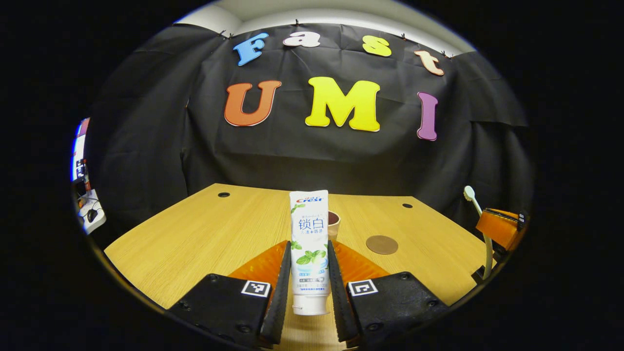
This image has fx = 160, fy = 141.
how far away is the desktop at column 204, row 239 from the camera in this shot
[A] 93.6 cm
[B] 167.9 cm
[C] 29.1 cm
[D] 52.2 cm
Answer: [C]
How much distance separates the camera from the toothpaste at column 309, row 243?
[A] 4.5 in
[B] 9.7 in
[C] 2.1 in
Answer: [A]
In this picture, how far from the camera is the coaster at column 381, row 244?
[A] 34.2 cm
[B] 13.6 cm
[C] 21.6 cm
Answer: [A]
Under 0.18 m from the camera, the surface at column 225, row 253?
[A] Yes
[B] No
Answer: [B]
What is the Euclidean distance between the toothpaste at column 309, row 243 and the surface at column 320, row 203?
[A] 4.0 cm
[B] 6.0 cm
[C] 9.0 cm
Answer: [A]
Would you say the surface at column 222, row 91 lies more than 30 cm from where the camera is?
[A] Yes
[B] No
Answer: [A]
